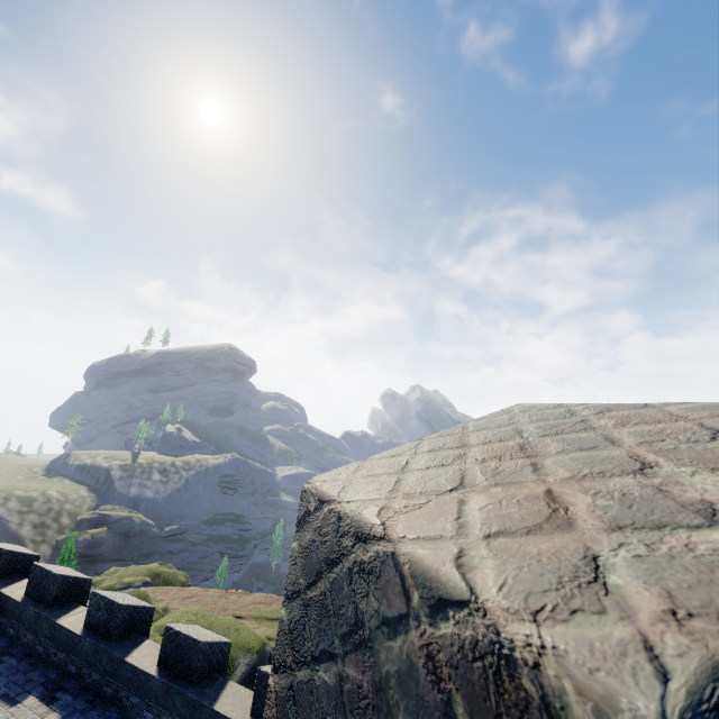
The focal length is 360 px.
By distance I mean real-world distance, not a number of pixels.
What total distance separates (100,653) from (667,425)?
14.0m

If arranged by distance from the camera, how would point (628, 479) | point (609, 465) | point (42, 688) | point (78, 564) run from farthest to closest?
point (78, 564)
point (42, 688)
point (609, 465)
point (628, 479)

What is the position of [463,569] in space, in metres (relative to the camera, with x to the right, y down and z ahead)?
(0.20, 0.40, 0.68)

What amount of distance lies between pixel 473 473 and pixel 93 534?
10151 cm

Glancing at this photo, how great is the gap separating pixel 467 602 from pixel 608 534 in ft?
1.01

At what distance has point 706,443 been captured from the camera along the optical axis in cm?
98

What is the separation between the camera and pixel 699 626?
0.45 m

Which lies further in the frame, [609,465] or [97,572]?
[97,572]

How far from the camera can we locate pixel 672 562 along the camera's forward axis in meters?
0.57

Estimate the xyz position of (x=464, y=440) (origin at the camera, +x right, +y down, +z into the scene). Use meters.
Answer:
(0.46, 0.35, 1.56)

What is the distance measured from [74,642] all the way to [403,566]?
14462 millimetres

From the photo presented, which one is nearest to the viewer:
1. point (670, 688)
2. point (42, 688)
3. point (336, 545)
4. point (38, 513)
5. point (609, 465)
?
point (670, 688)

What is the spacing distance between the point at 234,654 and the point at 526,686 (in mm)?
41090

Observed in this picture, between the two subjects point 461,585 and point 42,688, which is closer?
point 461,585

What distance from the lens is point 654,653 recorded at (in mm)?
433

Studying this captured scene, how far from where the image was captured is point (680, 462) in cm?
90

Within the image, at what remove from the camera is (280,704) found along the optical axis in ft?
4.08

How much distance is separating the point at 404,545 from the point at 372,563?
0.12 metres

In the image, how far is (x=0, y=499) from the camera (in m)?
77.1

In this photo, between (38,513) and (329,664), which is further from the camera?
(38,513)

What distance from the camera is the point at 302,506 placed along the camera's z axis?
147 cm

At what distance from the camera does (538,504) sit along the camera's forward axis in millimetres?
854

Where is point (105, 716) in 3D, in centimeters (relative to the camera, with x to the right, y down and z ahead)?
(-630, 883, 890)
